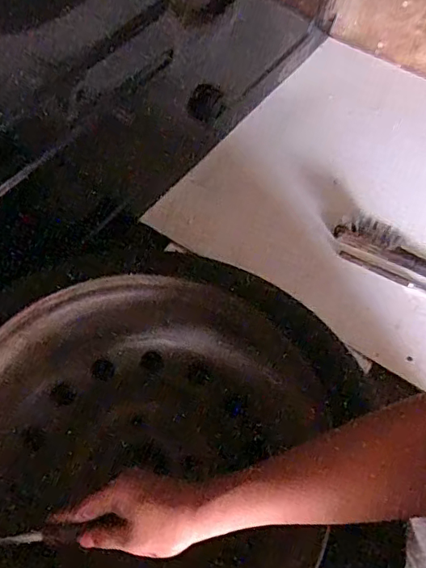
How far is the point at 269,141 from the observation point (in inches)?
38.42

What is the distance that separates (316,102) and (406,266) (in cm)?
39.1

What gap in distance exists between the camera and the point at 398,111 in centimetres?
106.3

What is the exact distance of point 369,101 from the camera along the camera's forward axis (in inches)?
42.41

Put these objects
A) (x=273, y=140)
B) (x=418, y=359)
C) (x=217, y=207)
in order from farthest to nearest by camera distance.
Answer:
(x=273, y=140) → (x=217, y=207) → (x=418, y=359)

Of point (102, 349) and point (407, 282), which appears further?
point (407, 282)

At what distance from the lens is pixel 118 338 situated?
0.607m

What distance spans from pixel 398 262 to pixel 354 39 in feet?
1.760

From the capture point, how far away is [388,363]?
779 millimetres

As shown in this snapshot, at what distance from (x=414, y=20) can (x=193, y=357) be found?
81.8 centimetres

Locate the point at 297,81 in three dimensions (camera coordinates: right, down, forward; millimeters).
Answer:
(162, -391, 1085)

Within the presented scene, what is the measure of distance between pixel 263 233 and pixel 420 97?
47.5cm

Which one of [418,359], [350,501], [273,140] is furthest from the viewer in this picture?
[273,140]

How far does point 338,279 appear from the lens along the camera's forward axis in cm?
84.5

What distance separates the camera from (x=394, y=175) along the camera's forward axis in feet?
3.152

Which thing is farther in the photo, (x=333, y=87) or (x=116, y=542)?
(x=333, y=87)

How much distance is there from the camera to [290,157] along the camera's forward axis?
96.6cm

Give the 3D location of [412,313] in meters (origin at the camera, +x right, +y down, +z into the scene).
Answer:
(0.298, 0.046, 0.820)

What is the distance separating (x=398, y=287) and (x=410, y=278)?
0.90 inches

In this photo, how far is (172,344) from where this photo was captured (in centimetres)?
61.9

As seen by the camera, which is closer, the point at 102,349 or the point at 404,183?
the point at 102,349

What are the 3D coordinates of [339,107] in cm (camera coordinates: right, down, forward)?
(24.0, -33.3, 105.9)

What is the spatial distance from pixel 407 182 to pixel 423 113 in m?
0.214
